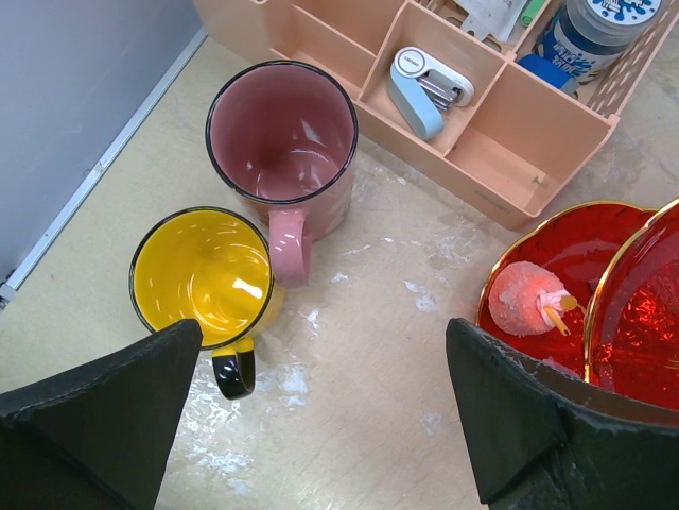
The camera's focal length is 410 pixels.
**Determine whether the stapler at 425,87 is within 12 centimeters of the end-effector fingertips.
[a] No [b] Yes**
a

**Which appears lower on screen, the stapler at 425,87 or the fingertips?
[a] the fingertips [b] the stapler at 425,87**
a

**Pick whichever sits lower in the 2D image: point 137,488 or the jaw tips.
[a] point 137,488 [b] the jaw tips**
a

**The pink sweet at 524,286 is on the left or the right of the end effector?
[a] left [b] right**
b

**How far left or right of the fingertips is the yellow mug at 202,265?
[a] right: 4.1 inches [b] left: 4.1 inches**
b

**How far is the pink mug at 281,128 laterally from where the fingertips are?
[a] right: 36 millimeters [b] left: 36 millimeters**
b

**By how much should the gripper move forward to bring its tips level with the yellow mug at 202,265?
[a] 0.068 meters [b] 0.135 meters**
b

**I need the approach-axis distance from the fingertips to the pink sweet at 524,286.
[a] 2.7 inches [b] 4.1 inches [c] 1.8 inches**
b

